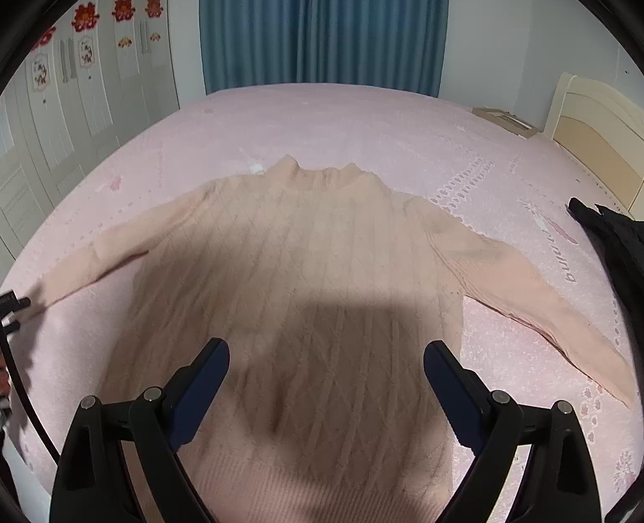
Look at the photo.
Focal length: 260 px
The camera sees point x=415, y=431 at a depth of 15 centimetres.
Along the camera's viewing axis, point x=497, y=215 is 35 centimetres out.
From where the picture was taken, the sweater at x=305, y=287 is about 24 centimetres away.
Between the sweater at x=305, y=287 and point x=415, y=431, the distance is 16 centimetres.
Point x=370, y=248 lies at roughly 27 centimetres from the camera.
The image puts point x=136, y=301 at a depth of 23 centimetres.
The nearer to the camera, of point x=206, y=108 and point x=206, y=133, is point x=206, y=133.
